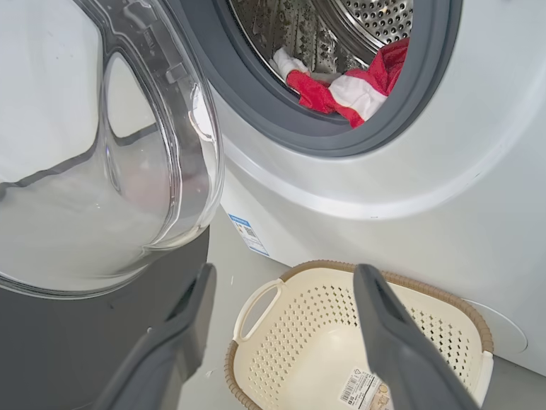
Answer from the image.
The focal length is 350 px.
Of the spot at pixel (544, 214) and the spot at pixel (356, 209), which is a longer way from the camera?
=> the spot at pixel (356, 209)
How far do you reckon the spot at pixel (356, 209) is from the spot at pixel (380, 221)?
=> 1.5 in
Check: the spot at pixel (362, 132) nearer than 30 in to camera? True or false?
=> true
How far is the spot at pixel (380, 220) from where the picture was taken?
=> 15.9 in
